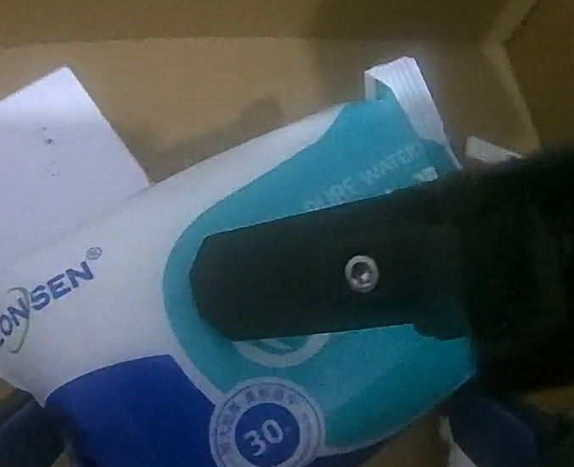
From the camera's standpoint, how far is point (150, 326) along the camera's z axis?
118 mm

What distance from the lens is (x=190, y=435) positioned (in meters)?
0.12

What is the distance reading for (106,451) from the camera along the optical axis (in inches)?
4.48

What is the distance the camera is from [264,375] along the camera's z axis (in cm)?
11.9

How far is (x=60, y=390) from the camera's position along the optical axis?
0.12 meters
